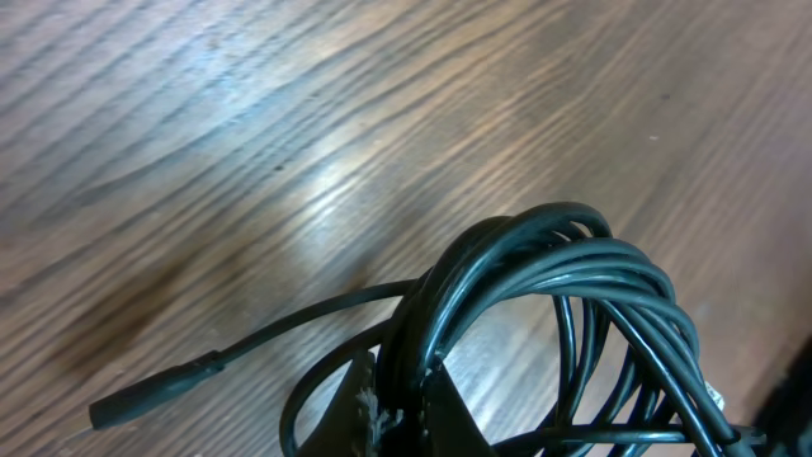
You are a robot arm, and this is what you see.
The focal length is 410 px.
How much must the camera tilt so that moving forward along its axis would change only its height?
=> 23 deg
